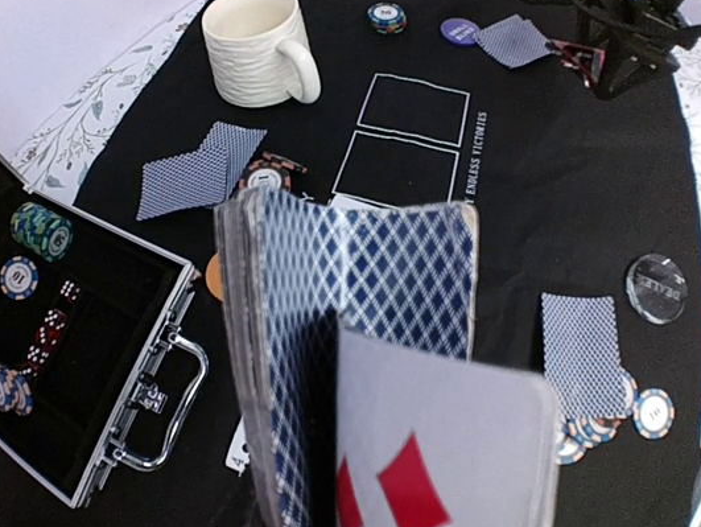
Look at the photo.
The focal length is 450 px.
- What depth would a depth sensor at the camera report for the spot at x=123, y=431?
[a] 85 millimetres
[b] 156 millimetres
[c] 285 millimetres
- [c] 285 millimetres
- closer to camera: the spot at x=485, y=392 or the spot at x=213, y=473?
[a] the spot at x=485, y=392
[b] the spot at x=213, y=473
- [a] the spot at x=485, y=392
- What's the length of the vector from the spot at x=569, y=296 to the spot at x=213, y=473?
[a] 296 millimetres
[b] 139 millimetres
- [a] 296 millimetres
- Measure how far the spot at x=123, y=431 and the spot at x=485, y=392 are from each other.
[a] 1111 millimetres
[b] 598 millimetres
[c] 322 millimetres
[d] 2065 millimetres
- [c] 322 millimetres
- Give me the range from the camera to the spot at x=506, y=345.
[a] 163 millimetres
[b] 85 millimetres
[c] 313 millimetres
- [c] 313 millimetres
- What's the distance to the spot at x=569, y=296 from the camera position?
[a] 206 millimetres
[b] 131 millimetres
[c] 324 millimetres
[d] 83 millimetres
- [c] 324 millimetres
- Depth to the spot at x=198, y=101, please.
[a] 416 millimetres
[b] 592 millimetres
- [a] 416 millimetres
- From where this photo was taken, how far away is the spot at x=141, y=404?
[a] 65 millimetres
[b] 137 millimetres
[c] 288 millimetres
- [c] 288 millimetres
